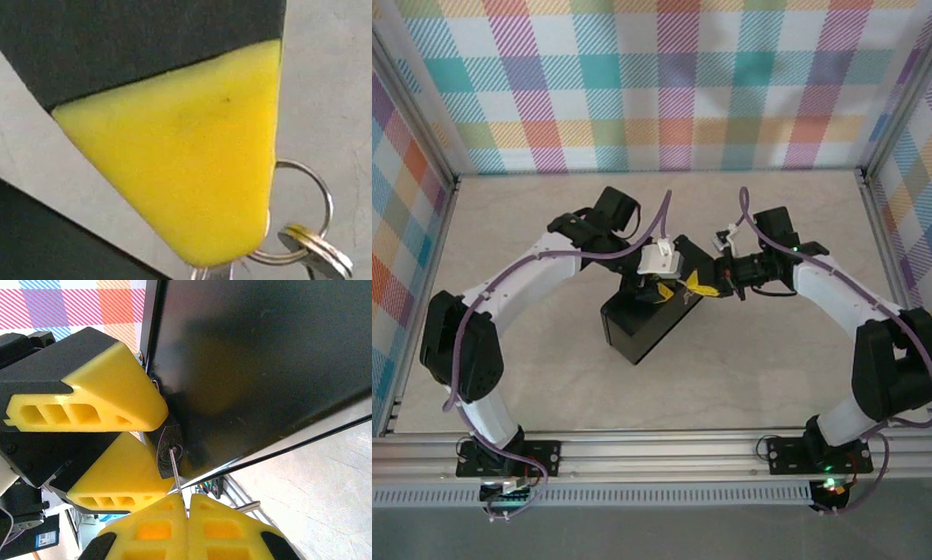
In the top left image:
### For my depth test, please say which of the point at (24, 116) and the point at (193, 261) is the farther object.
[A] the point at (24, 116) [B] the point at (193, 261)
A

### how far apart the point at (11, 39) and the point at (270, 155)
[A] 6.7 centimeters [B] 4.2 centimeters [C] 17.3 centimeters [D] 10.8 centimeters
B

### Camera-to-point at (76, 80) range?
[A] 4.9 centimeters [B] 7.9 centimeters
B

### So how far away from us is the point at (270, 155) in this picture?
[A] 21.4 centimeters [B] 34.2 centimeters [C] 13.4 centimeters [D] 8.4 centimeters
D

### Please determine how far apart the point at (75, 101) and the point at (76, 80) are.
0.3 centimeters

